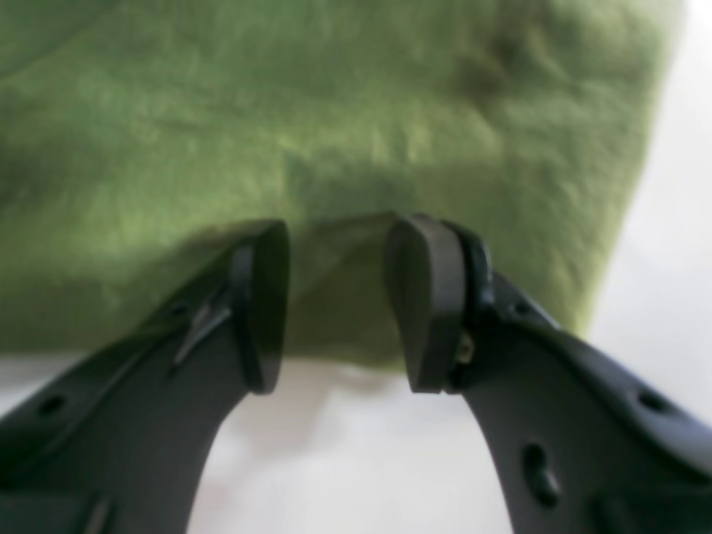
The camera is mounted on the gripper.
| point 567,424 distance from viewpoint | 2.5 in |
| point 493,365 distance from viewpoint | 3.3 in |
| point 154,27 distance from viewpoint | 4.1 in |
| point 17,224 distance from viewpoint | 4.0 in |
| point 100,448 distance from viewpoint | 2.2 in |
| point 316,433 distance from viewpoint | 5.5 in |
